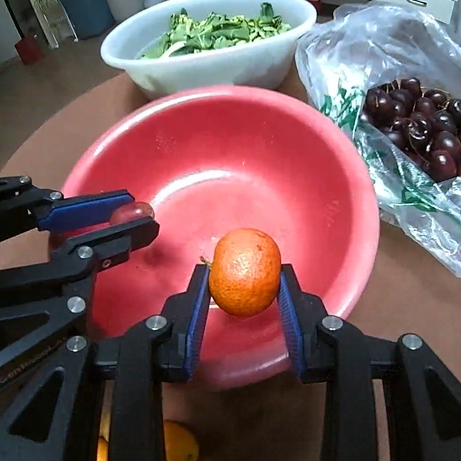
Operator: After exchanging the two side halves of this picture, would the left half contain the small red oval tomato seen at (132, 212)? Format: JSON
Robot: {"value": "no"}
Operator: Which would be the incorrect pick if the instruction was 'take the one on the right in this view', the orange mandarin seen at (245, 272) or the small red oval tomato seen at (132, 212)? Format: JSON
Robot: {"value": "the small red oval tomato"}
